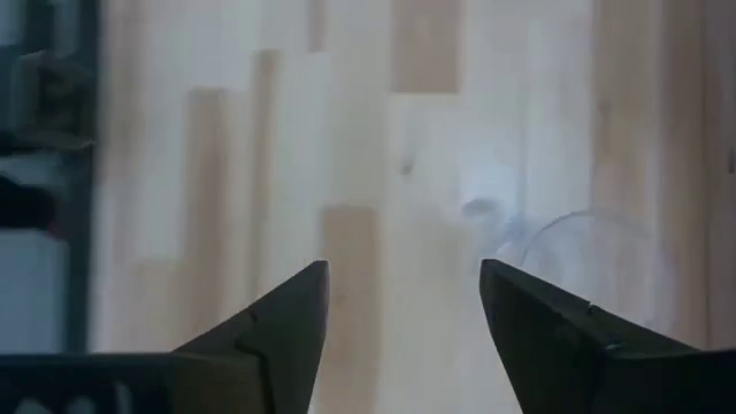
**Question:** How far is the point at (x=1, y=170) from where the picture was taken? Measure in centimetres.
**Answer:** I'd say 24.4 cm.

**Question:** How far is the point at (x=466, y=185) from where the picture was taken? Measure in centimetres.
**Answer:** I'd say 24.6 cm.

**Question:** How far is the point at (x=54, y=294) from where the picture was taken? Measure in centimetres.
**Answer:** I'd say 24.1 cm.

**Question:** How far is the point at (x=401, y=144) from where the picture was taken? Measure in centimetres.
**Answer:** I'd say 24.6 cm.

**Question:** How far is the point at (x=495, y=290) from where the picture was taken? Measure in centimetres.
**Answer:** I'd say 9.6 cm.

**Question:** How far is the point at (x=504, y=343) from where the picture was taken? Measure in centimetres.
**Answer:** I'd say 9.2 cm.

